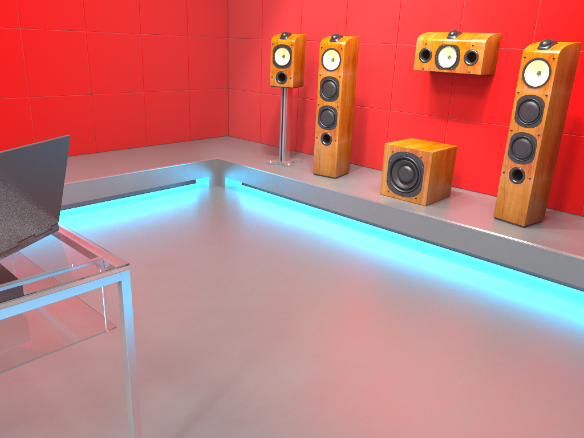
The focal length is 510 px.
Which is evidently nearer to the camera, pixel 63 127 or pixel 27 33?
pixel 27 33

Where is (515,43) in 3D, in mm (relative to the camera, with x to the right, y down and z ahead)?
(1458, -1149, 3303)

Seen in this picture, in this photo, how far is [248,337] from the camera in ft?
7.29

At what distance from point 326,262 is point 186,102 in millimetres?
2724

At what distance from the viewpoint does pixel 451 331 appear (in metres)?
2.34

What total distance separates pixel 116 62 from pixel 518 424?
4.04 metres

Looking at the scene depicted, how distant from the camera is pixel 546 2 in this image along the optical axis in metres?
3.13

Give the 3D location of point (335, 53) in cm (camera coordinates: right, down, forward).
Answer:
(31, -119, 364)

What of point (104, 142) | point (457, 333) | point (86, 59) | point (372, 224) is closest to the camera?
point (457, 333)

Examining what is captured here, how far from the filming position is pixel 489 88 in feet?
11.4

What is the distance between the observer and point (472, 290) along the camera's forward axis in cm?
275

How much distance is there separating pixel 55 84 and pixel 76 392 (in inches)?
118

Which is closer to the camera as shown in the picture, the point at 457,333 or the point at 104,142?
the point at 457,333

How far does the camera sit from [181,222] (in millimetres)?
3570

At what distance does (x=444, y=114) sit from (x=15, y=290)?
10.8ft

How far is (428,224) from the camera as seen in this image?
3136 mm

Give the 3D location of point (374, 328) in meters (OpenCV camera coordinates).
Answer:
(0.38, 0.50, 2.33)

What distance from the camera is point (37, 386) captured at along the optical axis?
6.09 feet

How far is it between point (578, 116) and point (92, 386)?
122 inches

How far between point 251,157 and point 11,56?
2002 mm

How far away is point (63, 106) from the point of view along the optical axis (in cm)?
413

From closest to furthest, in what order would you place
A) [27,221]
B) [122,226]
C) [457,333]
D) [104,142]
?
1. [27,221]
2. [457,333]
3. [122,226]
4. [104,142]

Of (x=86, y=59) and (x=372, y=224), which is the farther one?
(x=86, y=59)
